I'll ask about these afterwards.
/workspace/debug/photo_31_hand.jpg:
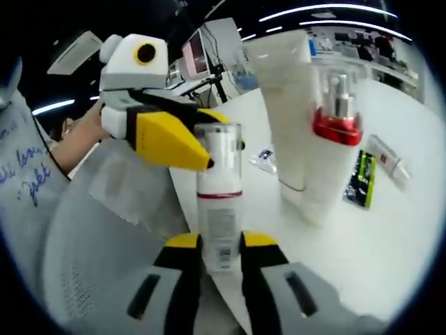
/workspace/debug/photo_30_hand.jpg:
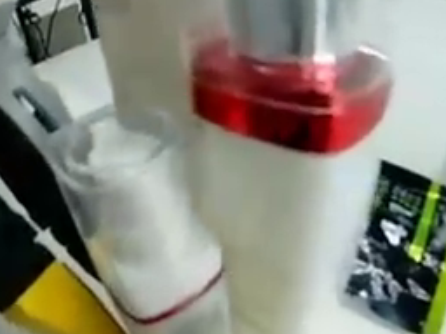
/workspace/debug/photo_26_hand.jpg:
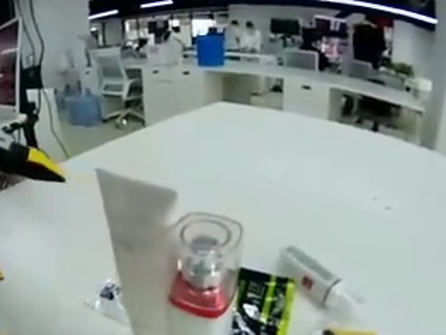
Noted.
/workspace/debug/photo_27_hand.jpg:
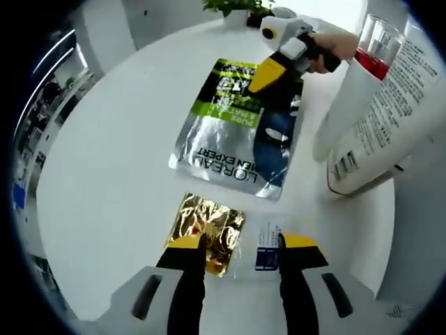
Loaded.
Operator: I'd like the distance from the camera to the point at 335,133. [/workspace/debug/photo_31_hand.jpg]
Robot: 2.6 inches
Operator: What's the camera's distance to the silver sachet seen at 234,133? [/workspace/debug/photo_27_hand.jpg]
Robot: 5.7 inches
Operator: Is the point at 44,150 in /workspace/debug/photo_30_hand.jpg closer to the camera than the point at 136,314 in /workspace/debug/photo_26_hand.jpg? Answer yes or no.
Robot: yes
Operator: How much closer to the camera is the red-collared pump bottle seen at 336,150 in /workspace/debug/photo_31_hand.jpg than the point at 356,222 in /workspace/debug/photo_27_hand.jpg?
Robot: 2.0 inches
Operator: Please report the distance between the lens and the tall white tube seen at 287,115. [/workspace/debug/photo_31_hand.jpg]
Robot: 4.1 inches
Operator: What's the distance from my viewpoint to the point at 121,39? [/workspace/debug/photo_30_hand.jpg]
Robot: 3.9 inches
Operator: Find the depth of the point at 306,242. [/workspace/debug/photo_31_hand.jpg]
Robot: 5.1 inches
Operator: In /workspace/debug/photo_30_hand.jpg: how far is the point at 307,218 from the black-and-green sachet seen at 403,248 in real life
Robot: 5.5 inches
